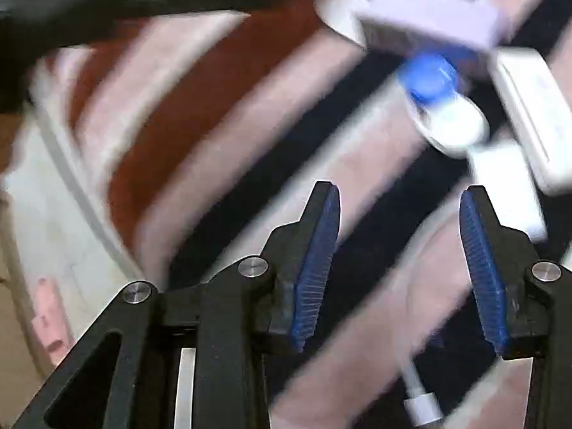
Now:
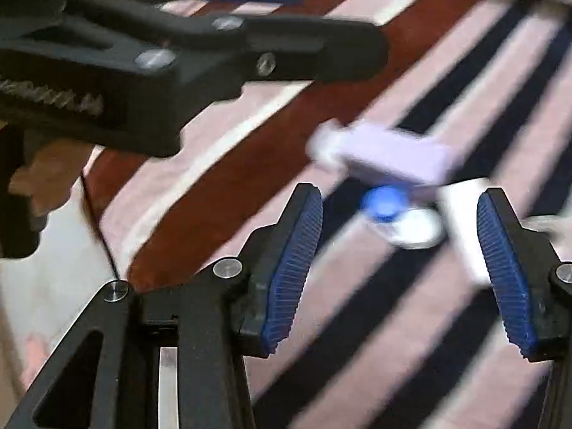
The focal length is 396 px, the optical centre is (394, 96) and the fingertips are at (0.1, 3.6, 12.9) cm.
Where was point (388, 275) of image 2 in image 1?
[423, 173]
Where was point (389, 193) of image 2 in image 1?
[427, 64]
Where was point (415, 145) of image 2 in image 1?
[458, 4]
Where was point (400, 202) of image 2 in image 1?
[442, 73]
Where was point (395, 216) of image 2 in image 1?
[432, 101]
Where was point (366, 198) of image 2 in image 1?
[396, 72]
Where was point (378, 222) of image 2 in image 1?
[412, 102]
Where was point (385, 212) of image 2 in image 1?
[421, 91]
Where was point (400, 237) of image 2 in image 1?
[434, 135]
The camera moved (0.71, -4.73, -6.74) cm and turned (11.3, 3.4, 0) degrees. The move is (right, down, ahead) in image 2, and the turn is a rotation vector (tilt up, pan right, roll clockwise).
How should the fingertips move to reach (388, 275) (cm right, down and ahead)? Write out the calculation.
Match in image 1: (423, 173)
Lens distortion: too large to triangulate
Estimated depth ≈ 26.3 cm
Right of the camera ≈ -0.4 cm
Down from the camera ≈ 12.8 cm
From the fingertips = (right, down, depth) - fingertips = (-0.4, 12.8, 26.3) - (0.1, 3.6, 12.9) = (-0.5, 9.2, 13.4) cm
Between the fingers? no
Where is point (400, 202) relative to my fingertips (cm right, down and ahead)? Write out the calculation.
Match in image 1: (442, 73)
Lens distortion: small
Corrected for the turn = (442, 73) rotated by (-11.3, -3.4, 0) degrees = (419, 151)
Parallax in y = 151 - 202 = -51 px
Pixels from centre = 151 - 96 = 55 px
Depth = (focal length × move down - pixels from centre × move ahead) / parallax = (396 × (-4.73) - 55 × (-6.74)) / (-51) = (-1873.08 - (-370.7)) / (-51) = -1502.38 / (-51) = 29.5 cm
Right of the camera ≈ 0.5 cm
Down from the camera ≈ 8.1 cm
From the fingertips = (right, down, depth) - fingertips = (0.5, 8.1, 29.5) - (0.1, 3.6, 12.9) = (0.4, 4.5, 16.6) cm
Between the fingers? no
